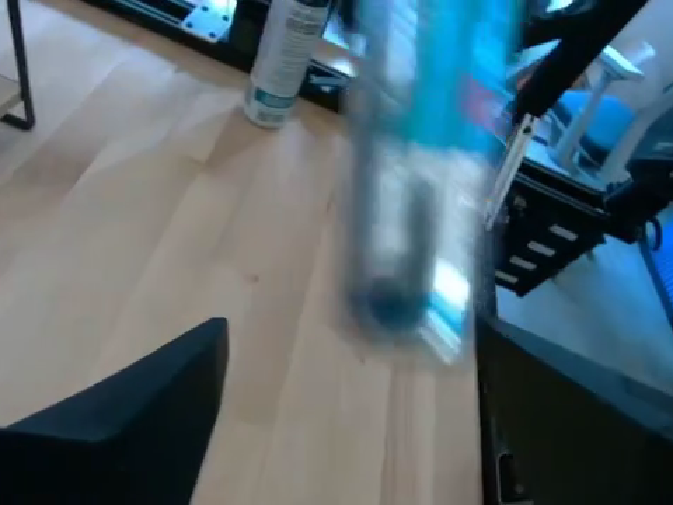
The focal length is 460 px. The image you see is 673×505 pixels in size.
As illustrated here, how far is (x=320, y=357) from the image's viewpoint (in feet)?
1.305

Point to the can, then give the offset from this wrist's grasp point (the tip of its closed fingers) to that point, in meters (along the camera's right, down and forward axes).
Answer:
[417, 167], offset (0.022, -0.047, 0.036)

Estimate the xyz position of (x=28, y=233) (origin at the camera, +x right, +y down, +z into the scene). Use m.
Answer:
(-0.253, -0.016, 0.354)

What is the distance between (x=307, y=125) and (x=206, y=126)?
0.134 metres

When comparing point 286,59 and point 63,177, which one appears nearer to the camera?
point 63,177

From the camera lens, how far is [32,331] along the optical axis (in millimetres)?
314

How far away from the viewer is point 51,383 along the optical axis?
300mm

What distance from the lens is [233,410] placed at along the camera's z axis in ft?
1.118

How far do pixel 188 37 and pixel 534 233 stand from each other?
0.579 metres

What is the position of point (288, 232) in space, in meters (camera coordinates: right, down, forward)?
(-0.051, -0.021, 0.466)

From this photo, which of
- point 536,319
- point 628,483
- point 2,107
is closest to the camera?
point 628,483

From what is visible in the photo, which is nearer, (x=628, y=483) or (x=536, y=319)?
(x=628, y=483)

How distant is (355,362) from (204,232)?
0.186 meters

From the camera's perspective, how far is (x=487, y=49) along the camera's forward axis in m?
0.148

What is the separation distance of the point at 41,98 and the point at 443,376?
0.487 m

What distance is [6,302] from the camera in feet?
1.043

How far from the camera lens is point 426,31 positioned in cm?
14.4

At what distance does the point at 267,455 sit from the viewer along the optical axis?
33.2cm
